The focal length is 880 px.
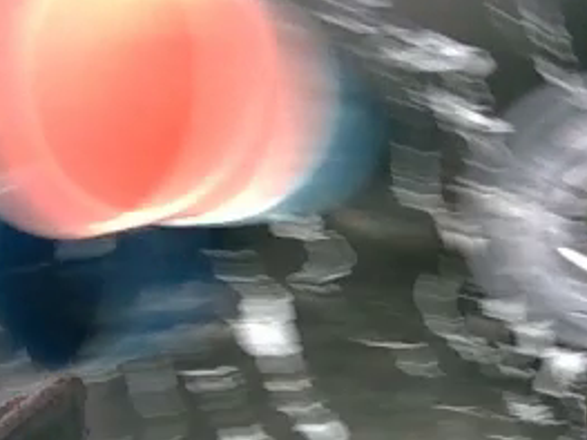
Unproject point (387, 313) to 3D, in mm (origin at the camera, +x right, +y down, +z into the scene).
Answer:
(43, 42, 391)

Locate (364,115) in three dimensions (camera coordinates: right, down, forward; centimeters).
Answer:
(3.0, -4.3, 37.0)

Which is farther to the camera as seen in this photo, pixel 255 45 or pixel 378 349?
pixel 378 349

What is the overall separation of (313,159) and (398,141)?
0.320 ft

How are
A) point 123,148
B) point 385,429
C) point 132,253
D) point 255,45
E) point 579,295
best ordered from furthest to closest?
point 132,253 > point 385,429 > point 579,295 > point 123,148 > point 255,45

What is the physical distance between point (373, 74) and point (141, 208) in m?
0.17

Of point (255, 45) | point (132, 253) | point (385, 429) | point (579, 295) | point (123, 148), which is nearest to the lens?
point (255, 45)

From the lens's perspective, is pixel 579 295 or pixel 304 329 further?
pixel 304 329

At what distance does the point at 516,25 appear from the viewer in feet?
1.23

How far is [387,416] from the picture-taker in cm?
38.9

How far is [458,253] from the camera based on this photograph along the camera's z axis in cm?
38.0

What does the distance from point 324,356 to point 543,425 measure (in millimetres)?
103

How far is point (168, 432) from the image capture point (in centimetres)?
43.3

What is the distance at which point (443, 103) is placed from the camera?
0.39 metres

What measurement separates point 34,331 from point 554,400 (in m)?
0.23

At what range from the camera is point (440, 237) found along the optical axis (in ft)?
1.26

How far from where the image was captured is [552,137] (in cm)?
36.6

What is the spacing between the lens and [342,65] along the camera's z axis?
405 millimetres

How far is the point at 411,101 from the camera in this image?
1.282 ft

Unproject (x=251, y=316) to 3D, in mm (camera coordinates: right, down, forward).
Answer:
(-20, 46, 417)

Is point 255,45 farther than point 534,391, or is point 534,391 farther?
point 534,391

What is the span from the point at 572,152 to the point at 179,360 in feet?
0.69

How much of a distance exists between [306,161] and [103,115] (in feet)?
0.22
